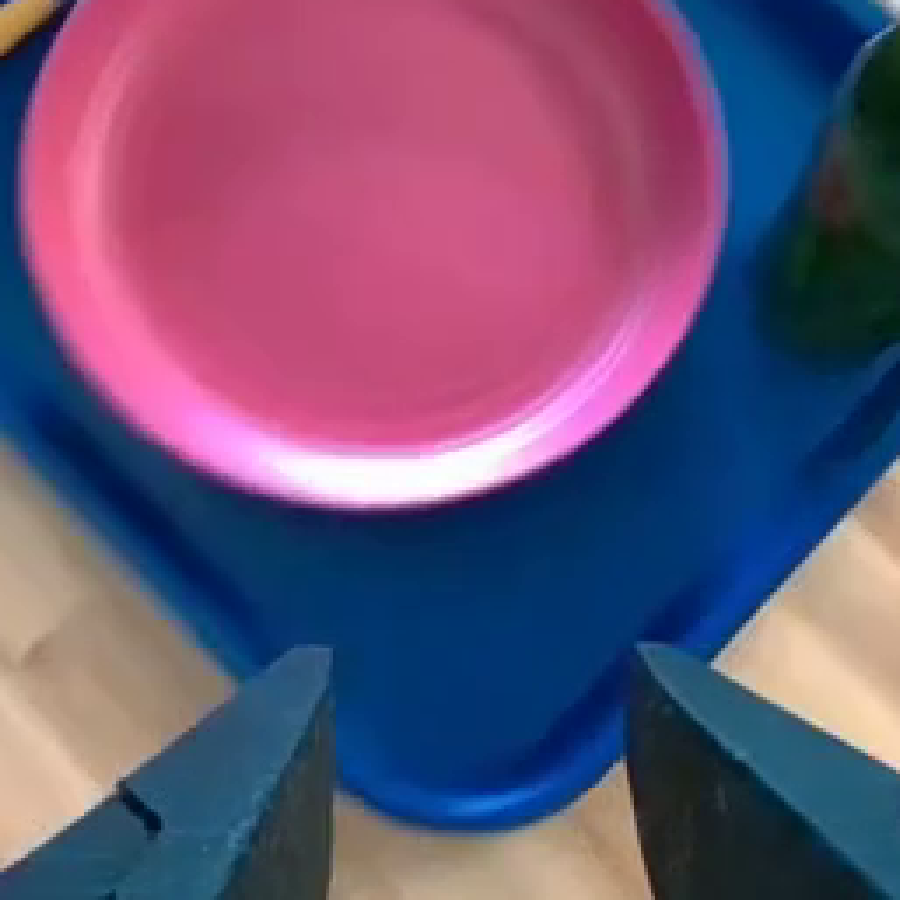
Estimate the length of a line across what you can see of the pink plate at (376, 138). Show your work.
Actual span ≈ 25.1 cm
Edges: (22, 185), (723, 185)
Span in pixels = 723 − 22 = 701 px
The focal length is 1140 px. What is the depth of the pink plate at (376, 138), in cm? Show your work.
Depth = focal length × actual span / span in pixels = 1140 × 25.1 / 701 = 40.8 cm
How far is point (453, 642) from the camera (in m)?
0.417
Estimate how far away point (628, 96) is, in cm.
42.7
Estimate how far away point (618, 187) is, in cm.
42.8
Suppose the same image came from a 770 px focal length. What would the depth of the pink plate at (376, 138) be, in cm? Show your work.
Depth = focal length × actual span / span in pixels = 770 × 25.1 / 701 = 27.6 cm
